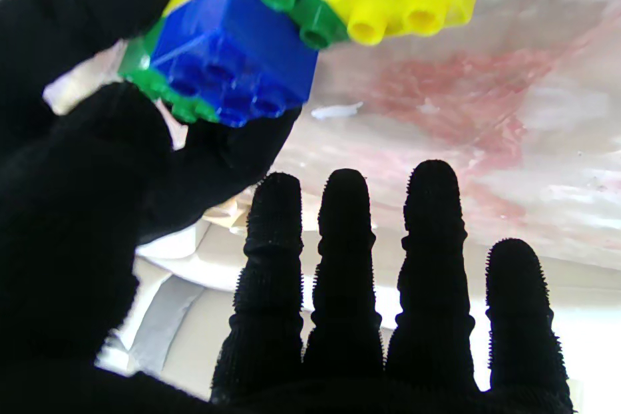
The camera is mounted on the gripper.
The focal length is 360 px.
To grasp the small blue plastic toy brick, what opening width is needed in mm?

39 mm

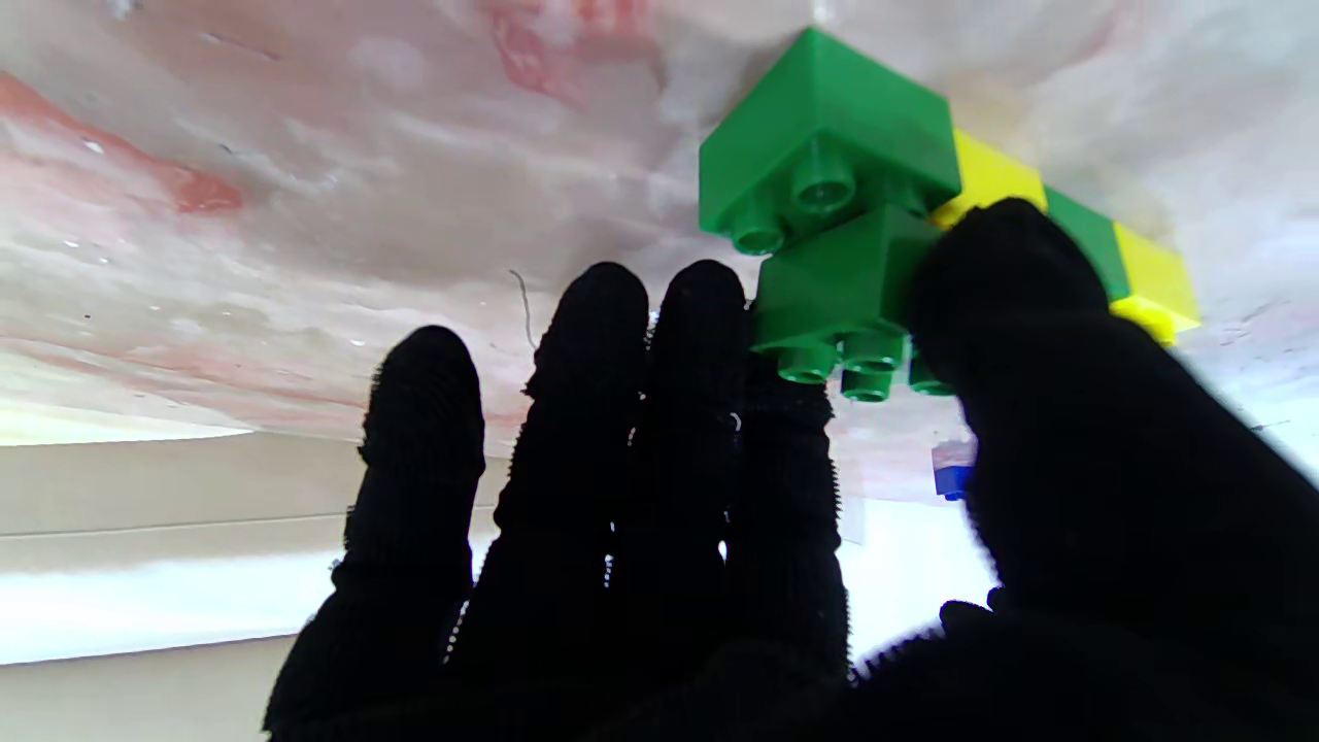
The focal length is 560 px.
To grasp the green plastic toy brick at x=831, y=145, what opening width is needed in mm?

28 mm

